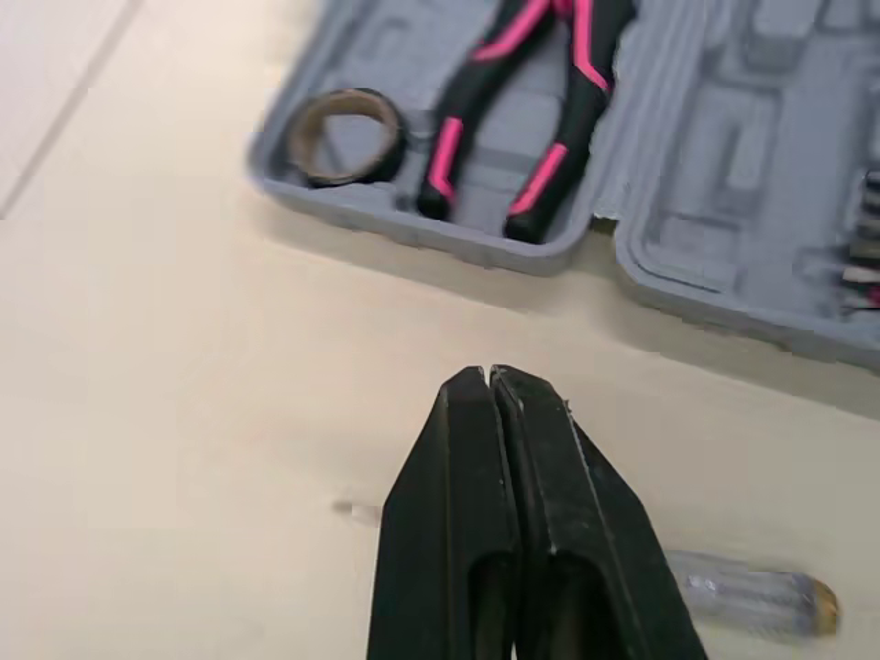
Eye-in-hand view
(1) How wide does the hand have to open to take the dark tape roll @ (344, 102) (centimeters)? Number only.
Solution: 4.2
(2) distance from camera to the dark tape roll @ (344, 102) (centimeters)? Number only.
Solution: 19.5
